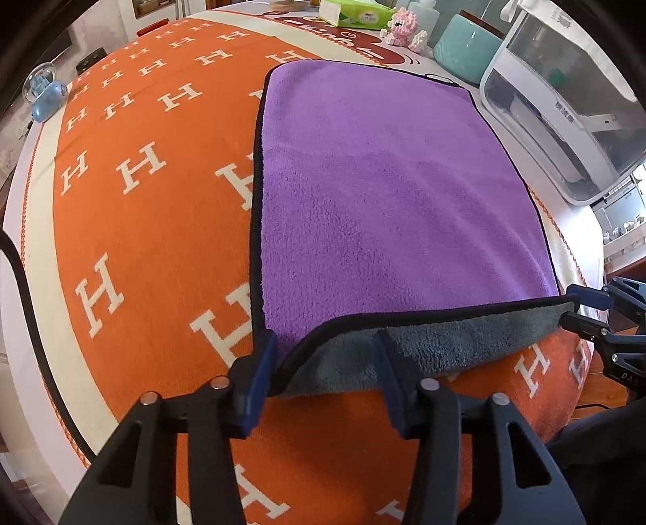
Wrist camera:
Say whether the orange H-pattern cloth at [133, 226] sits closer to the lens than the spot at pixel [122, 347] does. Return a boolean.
false
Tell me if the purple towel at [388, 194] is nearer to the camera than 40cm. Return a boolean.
true
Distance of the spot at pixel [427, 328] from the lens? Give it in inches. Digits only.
5.1
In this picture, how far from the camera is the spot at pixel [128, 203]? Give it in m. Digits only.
0.149
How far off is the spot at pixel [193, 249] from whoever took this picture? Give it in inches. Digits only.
5.7
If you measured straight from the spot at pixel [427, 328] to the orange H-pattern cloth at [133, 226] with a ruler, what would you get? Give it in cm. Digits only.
21.2
